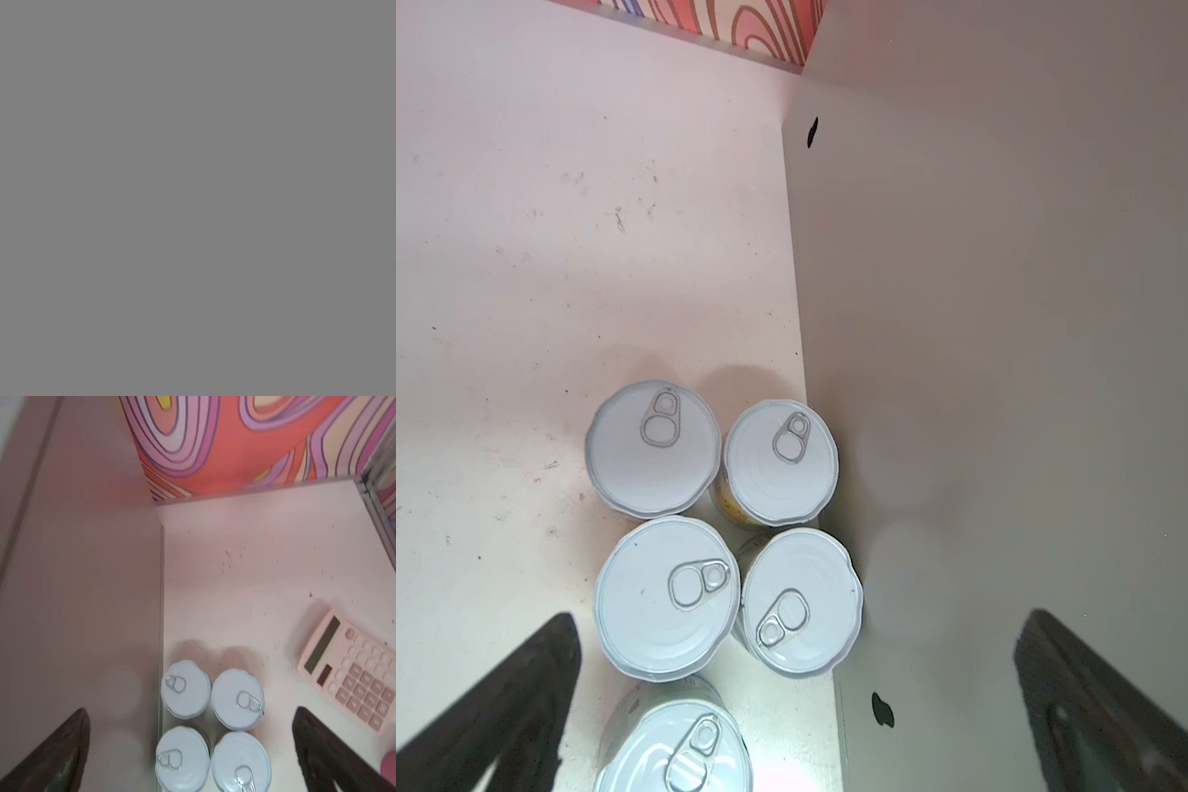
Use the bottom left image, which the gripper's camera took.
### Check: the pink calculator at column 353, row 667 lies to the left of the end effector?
no

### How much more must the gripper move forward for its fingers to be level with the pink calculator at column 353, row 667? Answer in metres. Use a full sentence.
The along-axis distance from the fingertips to the pink calculator at column 353, row 667 works out to 0.193 m.

